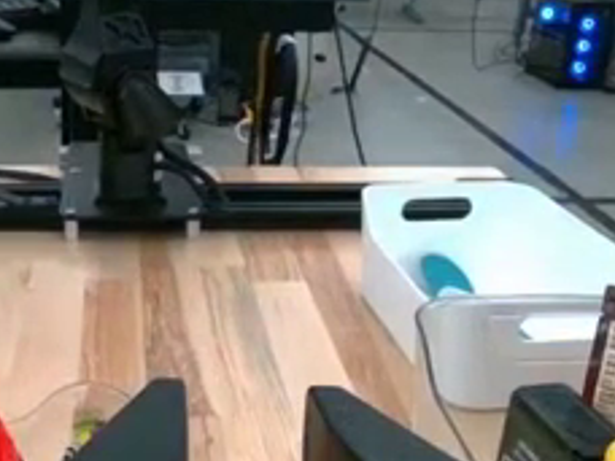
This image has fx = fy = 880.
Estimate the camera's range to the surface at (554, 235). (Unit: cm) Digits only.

67.1

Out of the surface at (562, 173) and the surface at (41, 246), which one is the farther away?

surface at (562, 173)

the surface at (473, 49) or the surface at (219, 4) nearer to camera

surface at (219, 4)

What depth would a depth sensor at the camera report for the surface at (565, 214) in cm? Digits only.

68.3

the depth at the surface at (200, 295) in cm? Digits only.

67.4

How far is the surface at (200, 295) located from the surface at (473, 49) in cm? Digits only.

526.0

